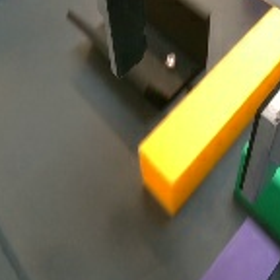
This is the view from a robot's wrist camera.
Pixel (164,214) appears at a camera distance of 24.7 centimetres.
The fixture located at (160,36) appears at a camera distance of 34.7 centimetres.
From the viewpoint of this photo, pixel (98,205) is 25.8 centimetres away.
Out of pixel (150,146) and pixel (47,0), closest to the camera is pixel (150,146).
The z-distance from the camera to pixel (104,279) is 22.7 centimetres.
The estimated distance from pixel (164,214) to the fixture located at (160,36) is 16.6 centimetres.
